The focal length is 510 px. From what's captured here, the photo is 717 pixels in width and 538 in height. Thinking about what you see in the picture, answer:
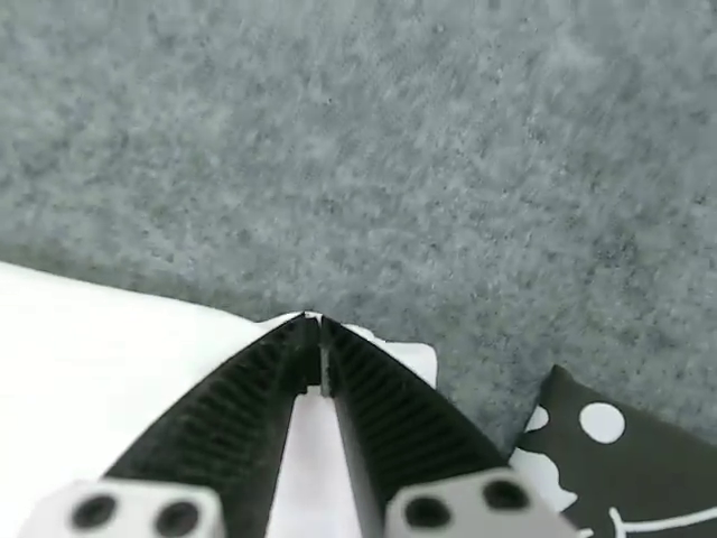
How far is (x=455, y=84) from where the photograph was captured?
0.134 metres

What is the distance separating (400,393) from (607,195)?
0.087 m

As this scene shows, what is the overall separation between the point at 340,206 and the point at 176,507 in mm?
80

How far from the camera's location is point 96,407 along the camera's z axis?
12.4 cm

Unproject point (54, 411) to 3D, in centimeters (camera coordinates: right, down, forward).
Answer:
(-7.1, 3.6, 12.3)

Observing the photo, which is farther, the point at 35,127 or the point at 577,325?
the point at 577,325

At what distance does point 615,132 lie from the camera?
0.468 feet

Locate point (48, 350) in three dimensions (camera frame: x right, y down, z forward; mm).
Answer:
(-72, 21, 122)

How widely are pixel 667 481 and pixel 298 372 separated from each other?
0.332 feet

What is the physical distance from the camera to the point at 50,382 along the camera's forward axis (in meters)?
0.122

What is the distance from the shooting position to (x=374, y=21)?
129 mm

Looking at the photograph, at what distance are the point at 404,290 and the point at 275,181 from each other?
0.045 m

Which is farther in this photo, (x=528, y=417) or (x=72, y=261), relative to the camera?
(x=528, y=417)

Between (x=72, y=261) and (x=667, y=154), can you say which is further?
(x=667, y=154)

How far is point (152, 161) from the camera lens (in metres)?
0.123

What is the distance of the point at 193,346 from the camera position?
12.6cm

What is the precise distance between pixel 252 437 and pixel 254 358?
2.3cm

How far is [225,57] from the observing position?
0.407 feet

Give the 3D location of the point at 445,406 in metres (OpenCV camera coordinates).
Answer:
(0.018, 0.028, 0.098)

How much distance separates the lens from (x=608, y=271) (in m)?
0.146
